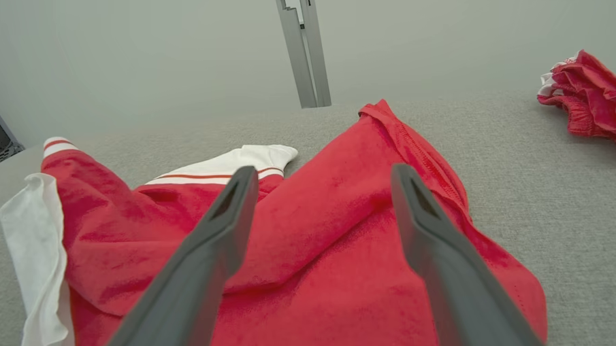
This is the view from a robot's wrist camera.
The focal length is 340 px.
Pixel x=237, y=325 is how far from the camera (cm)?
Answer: 21.2 centimeters
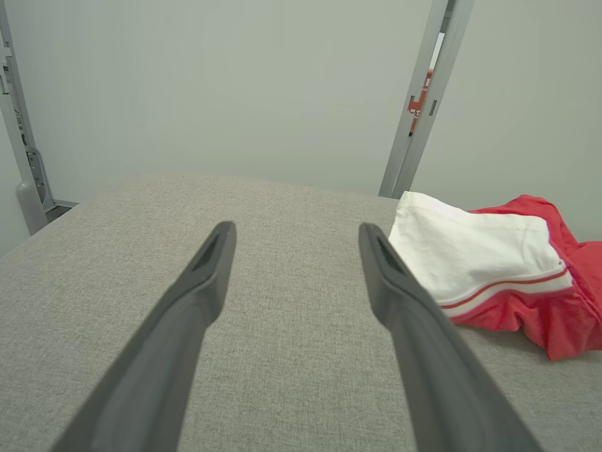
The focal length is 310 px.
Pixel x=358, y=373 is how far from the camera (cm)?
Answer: 22.9 centimeters
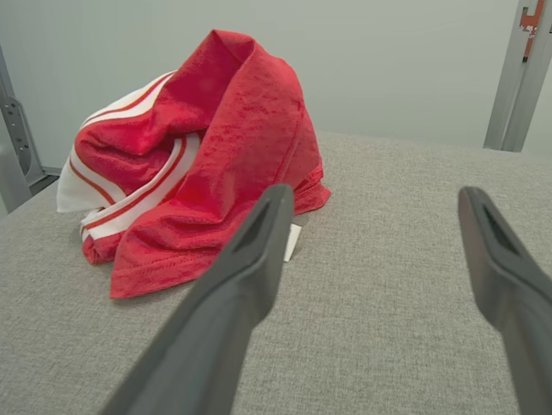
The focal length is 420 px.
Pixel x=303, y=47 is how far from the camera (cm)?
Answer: 72.6 centimeters
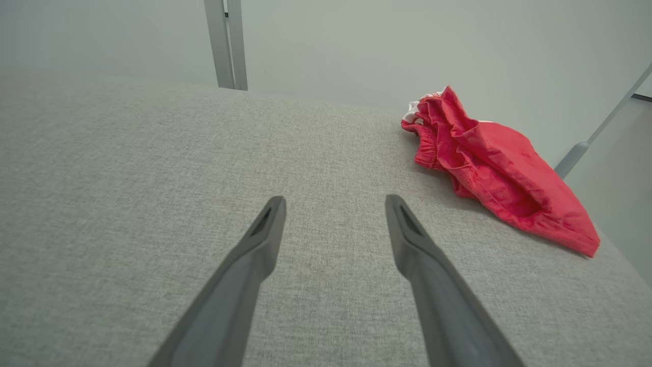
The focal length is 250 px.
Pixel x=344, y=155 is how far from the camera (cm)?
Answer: 24.8 centimeters
